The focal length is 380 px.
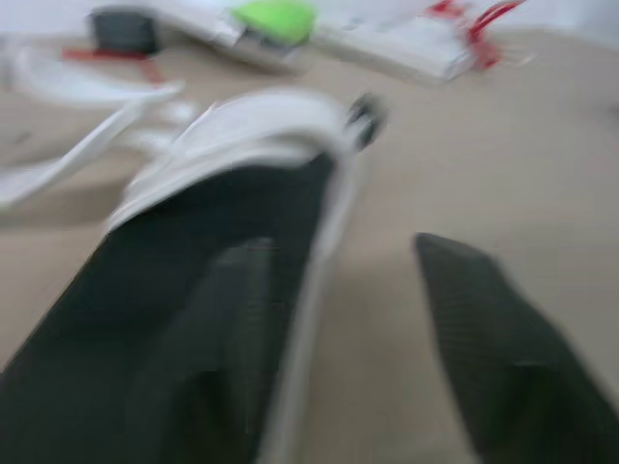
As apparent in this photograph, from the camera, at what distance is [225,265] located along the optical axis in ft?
0.24

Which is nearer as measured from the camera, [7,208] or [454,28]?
[7,208]

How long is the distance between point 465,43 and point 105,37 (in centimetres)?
41.0

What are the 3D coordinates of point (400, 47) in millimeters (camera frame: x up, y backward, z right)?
(205, -426, 101)

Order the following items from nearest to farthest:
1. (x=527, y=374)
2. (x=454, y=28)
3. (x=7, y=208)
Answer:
(x=527, y=374), (x=7, y=208), (x=454, y=28)

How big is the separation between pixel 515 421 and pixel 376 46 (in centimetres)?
45.4

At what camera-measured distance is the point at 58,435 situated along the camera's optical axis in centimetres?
6.5

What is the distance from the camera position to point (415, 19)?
0.54 m

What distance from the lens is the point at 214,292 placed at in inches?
2.58

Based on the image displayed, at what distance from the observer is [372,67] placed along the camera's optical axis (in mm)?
448

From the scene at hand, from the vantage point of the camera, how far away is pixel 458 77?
17.84 inches

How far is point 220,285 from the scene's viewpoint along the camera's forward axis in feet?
0.22

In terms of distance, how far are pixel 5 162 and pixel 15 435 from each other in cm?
22.6

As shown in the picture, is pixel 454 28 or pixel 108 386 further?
pixel 454 28

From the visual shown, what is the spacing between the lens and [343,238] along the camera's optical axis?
0.635 feet

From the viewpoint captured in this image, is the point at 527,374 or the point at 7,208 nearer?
the point at 527,374

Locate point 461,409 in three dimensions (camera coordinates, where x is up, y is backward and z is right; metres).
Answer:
(-0.034, -0.072, 0.029)

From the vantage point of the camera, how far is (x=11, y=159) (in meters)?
0.24

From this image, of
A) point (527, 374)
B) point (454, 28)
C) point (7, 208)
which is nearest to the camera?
point (527, 374)

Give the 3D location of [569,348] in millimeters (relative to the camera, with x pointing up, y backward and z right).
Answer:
(-19, -59, 40)

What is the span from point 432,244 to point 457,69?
1.395 feet

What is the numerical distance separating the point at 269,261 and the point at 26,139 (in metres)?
0.27

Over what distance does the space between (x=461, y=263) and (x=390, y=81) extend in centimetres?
38.9
